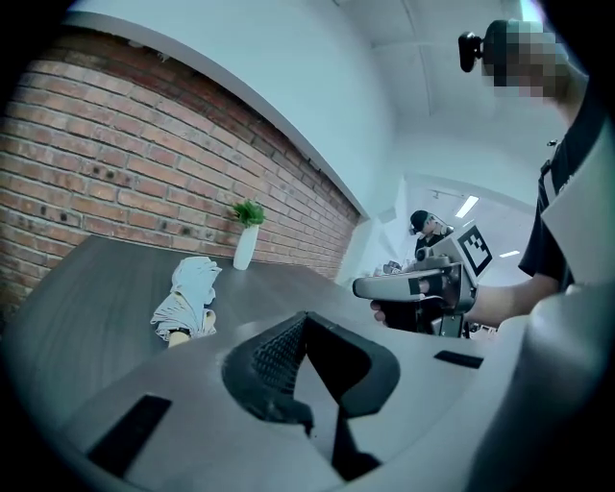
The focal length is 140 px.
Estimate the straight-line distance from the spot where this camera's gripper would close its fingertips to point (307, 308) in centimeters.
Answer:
42.1

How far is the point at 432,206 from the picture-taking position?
3042mm

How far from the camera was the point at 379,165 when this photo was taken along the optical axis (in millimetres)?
1407

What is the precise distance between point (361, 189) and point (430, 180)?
1.013m

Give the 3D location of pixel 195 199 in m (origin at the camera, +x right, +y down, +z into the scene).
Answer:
(-0.443, -0.172, 0.475)

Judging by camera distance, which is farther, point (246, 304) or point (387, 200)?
point (387, 200)

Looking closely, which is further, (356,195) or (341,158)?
(356,195)

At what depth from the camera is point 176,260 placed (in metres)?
0.407

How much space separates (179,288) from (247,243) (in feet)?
1.237

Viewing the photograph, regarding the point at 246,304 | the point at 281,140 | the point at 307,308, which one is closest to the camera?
the point at 246,304

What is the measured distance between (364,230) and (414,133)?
1.569m

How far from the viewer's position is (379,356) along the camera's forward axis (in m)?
0.052

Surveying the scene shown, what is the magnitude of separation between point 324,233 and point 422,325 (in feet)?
3.559

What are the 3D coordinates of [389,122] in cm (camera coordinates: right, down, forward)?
(103.6, -153.4, 137.8)

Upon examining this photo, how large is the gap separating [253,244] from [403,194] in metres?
1.940

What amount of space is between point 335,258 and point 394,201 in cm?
93.0

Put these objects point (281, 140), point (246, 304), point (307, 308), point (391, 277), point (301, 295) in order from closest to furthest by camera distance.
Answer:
point (391, 277), point (246, 304), point (307, 308), point (301, 295), point (281, 140)

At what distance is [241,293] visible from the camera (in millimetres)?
422

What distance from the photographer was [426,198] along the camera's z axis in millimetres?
2933

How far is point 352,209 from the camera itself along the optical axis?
4.860 ft

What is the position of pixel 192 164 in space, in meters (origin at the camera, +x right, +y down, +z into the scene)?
(-0.438, -0.298, 0.424)

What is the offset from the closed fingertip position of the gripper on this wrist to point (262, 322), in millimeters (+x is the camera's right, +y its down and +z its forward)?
(-123, 150, 224)

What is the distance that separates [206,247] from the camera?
1.840ft

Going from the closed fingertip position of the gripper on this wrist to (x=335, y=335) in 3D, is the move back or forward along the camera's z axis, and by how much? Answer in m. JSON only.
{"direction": "back", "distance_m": 0.034}

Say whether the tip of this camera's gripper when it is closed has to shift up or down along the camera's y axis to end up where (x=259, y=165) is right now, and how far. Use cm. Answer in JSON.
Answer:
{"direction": "up", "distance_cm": 42.8}

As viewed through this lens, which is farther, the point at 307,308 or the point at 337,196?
the point at 337,196

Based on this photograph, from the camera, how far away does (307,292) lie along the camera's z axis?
638 millimetres
